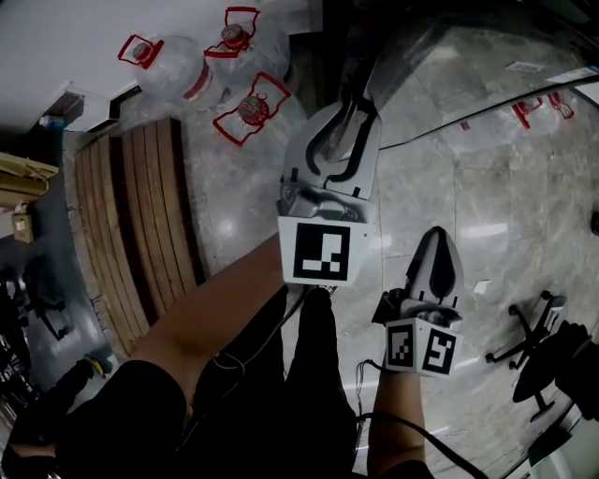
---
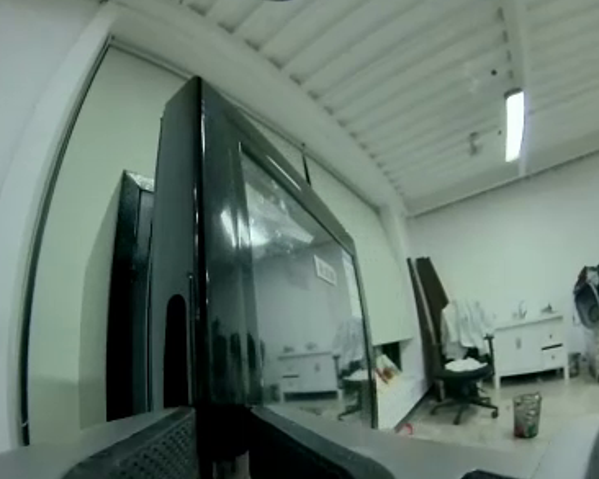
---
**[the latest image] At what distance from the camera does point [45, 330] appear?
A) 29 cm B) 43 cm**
B)

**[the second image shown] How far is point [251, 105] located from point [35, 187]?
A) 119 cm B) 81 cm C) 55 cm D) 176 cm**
D)

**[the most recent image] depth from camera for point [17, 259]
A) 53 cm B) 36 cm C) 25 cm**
B)

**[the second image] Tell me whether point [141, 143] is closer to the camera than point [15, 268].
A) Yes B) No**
B)

